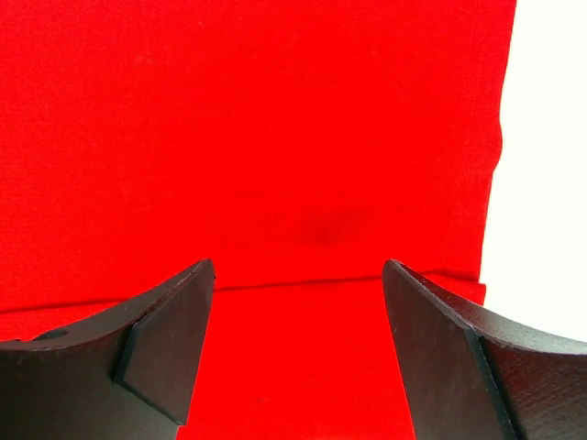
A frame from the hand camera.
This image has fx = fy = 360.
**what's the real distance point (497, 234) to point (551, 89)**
3.3 inches

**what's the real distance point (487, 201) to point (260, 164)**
5.3 inches

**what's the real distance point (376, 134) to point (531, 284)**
5.4 inches

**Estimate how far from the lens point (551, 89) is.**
7.7 inches

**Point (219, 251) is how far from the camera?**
8.8 inches

